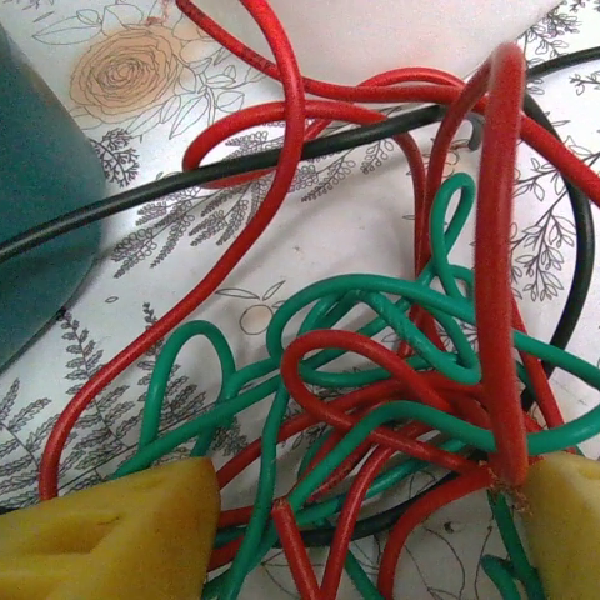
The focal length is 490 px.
Aiming the tool tip at the teal tray @ (6,188) without moving forward requires 7.1cm left and 5.0cm up.
Only counting the approach direction, the teal tray @ (6,188) is forward of the fingertip plane by 2.5cm.
